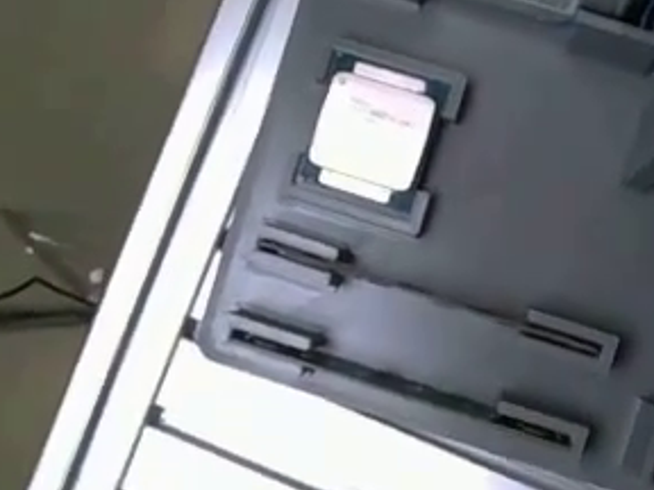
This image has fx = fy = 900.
I want to know how far the grey plastic tray @ (616, 237) is from the camera.
(a) 33.9 centimeters
(b) 11.8 centimeters
(c) 20.0 centimeters
=> a
Estimate depth: the long dark-green ram @ (391, 377).
(a) 15.1 centimeters
(b) 23.0 centimeters
(c) 35.1 centimeters
(d) 9.9 centimeters
=> c
Depth estimate for the spot at (369, 51), please.
(a) 73.2 centimeters
(b) 35.3 centimeters
=> b
How far is the spot at (328, 196) from me, looking through this camera?
(a) 19.4 centimeters
(b) 35.1 centimeters
=> b
What's the depth of the spot at (126, 443) in this frame?
(a) 73.7 centimeters
(b) 37.6 centimeters
=> b
